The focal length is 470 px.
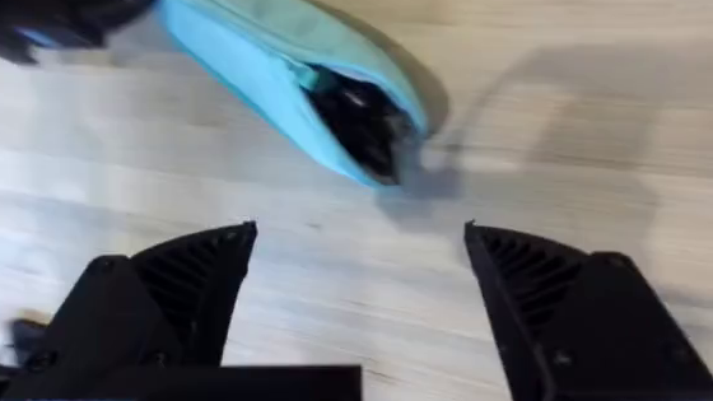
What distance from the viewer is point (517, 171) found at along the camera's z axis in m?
0.340

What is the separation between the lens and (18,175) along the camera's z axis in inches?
19.48

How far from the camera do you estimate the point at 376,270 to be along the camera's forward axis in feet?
1.281

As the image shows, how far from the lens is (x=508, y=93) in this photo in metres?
0.332

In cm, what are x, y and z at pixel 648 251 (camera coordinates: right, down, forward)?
(20.2, 3.5, 32.3)

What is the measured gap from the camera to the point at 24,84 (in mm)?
464

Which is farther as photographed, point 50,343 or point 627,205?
point 627,205

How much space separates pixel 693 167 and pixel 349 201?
24.2cm

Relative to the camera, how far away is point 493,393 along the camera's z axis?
1.246 ft

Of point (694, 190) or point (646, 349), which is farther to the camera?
point (694, 190)

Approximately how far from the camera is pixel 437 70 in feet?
1.126

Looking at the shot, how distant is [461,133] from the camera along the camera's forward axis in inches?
13.67

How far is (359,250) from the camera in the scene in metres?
0.392

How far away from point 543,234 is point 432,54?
0.513 ft

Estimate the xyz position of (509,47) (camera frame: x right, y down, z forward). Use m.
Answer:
(0.108, -0.108, 0.326)

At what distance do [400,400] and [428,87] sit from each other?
26.6cm

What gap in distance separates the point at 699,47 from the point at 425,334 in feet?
0.915

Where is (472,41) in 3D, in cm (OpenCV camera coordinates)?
(8.4, -11.4, 33.3)

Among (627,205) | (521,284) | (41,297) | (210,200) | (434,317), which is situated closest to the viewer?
(521,284)

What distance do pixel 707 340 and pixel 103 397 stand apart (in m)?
0.374

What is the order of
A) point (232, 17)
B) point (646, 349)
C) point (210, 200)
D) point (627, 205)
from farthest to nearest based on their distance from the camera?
1. point (210, 200)
2. point (627, 205)
3. point (232, 17)
4. point (646, 349)

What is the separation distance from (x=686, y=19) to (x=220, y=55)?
0.311m
